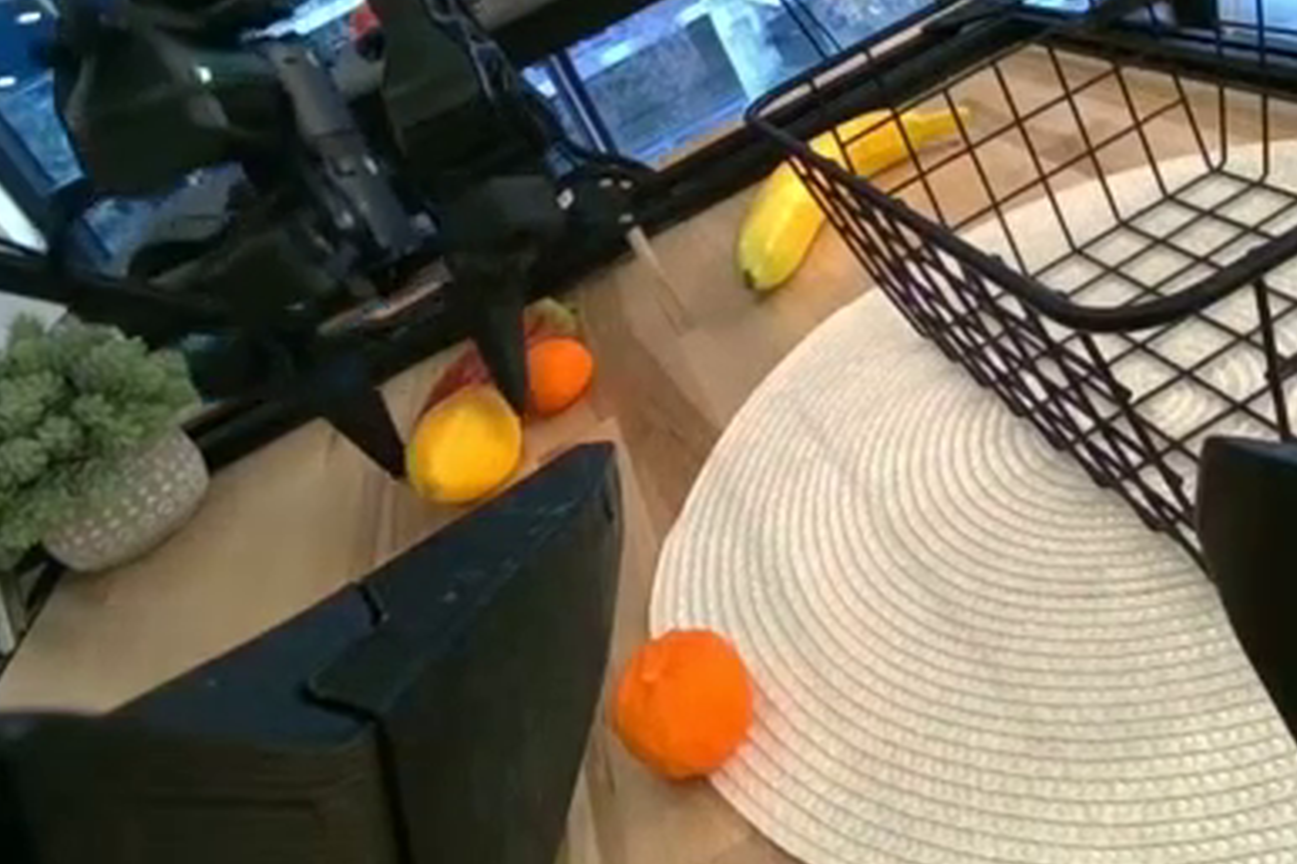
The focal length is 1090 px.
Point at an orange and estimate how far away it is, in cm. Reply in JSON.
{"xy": [683, 700], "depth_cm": 31.3}
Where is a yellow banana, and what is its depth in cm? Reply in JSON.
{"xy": [781, 226], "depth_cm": 60.5}
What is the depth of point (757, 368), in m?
0.529
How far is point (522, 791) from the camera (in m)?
0.078
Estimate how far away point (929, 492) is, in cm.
39.2
